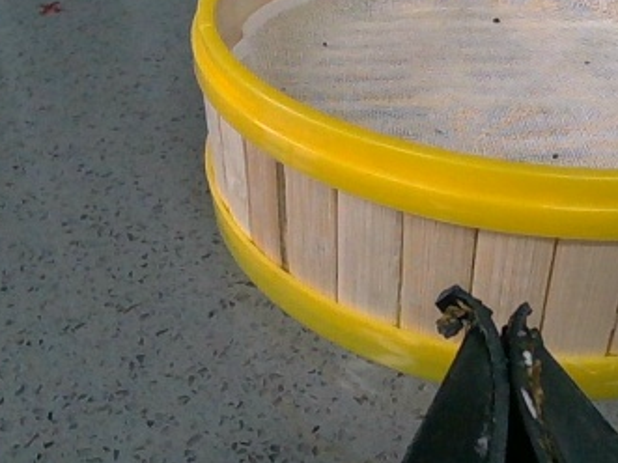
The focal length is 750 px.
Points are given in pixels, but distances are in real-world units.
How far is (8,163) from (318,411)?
161 millimetres

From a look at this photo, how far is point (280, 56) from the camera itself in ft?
0.900

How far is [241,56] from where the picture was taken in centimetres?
25.1

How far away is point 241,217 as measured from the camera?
21.8 centimetres

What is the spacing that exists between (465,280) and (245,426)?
0.209 feet

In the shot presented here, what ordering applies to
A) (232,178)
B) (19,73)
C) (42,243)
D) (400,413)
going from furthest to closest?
1. (19,73)
2. (42,243)
3. (232,178)
4. (400,413)

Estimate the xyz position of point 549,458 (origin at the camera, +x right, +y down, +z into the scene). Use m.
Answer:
(0.024, 0.022, 0.072)

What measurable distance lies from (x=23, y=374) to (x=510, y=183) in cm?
13.2

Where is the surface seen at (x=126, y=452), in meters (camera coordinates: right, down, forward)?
(-0.041, 0.050, 0.181)

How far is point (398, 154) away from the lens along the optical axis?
0.161 m

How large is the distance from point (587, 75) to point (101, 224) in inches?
7.17

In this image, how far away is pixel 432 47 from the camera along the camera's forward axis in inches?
11.62

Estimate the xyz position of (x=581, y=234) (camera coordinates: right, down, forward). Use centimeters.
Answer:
(5.8, 0.1, 15.3)

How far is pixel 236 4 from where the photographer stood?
0.831ft

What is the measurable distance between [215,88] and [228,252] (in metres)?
0.058

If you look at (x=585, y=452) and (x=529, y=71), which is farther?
(x=529, y=71)

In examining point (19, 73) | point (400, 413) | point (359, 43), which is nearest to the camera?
point (400, 413)

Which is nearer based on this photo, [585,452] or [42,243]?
[585,452]

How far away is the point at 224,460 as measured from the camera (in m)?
0.178

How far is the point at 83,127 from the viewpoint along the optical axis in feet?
0.995

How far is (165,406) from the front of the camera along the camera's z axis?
0.628 ft

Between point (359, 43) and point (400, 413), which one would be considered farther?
point (359, 43)

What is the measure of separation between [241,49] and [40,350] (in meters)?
0.113
